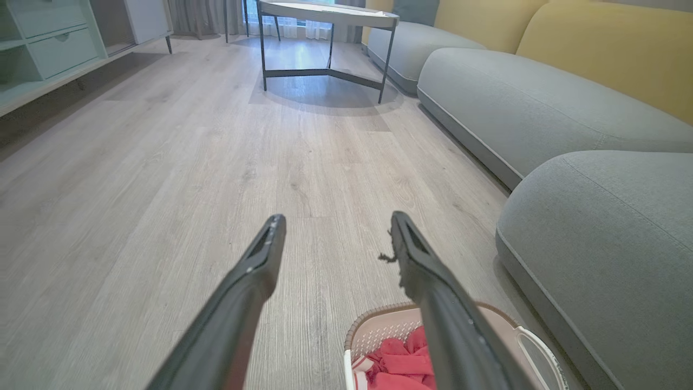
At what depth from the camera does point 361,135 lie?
1248 millimetres

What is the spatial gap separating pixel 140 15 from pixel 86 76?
50.1cm

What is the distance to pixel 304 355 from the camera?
0.484 meters

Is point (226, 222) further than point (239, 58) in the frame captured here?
No

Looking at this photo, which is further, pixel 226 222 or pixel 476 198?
pixel 476 198

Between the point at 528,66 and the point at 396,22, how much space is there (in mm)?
706

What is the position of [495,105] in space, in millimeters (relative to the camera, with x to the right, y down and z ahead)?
(581, -307, 1001)

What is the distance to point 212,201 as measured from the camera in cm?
79.0

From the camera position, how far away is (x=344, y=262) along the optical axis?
662 millimetres

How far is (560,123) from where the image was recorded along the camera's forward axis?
753mm

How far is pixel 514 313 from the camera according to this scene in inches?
23.09

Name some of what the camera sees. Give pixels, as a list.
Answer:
- pale low cabinet [49, 49]
- round-topped table [324, 13]

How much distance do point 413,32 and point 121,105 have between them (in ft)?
6.062

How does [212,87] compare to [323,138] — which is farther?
[212,87]

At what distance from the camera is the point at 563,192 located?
490 millimetres

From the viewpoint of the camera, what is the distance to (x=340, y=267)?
64.7 centimetres

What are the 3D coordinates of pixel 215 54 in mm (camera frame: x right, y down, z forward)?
(-1090, -1103, 2196)

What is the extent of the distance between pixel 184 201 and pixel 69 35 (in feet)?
3.444
